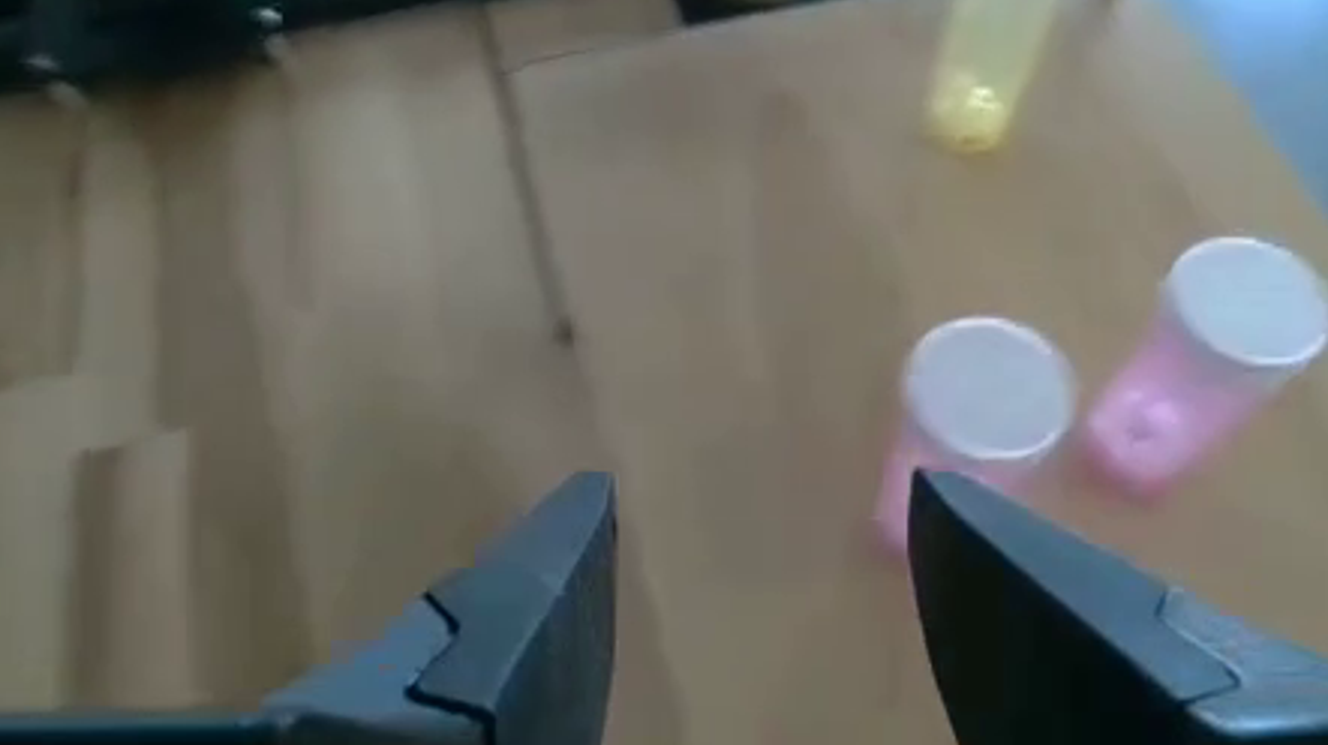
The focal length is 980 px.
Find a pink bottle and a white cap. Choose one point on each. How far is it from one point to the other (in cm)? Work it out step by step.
Pink bottle: at (1245, 325), depth ~ 16.1 cm
White cap: at (989, 380), depth ~ 16.0 cm
Difference in the image plane ~ 4.4 cm
Depth difference = 16.1 - 16.0 = 0.1 cm
Total distance = sqrt(difference in the image plane**2 + depth difference**2) = sqrt(4.4**2 + 0.1**2) = 4.4 cm
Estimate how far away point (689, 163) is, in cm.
26.1
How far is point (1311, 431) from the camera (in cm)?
21.9
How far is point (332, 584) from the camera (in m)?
0.355
